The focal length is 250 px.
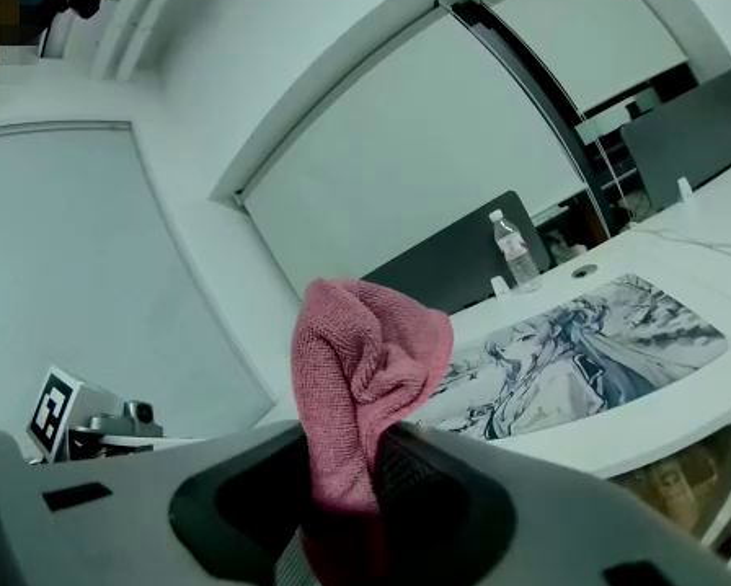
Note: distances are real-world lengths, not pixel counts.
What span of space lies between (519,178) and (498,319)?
1.684ft

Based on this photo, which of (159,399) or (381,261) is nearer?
(159,399)

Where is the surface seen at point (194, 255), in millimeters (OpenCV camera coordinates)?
(-724, -161, 911)

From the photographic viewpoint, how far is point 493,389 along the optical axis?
0.370m

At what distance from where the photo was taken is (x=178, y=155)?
39.66 inches

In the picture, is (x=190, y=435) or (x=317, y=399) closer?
(x=317, y=399)

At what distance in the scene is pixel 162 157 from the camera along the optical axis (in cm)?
92.0

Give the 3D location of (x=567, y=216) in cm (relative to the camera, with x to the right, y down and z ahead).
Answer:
(103.3, -38.7, 105.0)

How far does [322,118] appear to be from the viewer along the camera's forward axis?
91.1cm

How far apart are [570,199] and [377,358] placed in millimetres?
980

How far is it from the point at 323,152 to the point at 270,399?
106.1 cm

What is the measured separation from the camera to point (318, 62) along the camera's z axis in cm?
71.9

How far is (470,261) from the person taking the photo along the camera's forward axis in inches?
27.38

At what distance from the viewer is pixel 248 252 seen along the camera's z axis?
1.156 metres

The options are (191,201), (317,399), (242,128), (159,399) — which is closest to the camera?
(317,399)

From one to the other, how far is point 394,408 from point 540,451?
0.266 metres

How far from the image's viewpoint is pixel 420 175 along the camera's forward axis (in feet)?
2.787

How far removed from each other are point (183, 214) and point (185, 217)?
0.061 feet

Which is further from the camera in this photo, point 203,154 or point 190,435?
point 203,154

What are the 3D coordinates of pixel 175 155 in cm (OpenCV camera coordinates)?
(-98.8, -72.7, 98.8)

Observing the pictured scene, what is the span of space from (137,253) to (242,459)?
1.108 meters

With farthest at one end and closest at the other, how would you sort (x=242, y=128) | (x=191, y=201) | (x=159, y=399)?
(x=191, y=201) → (x=242, y=128) → (x=159, y=399)

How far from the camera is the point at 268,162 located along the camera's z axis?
42.18 inches
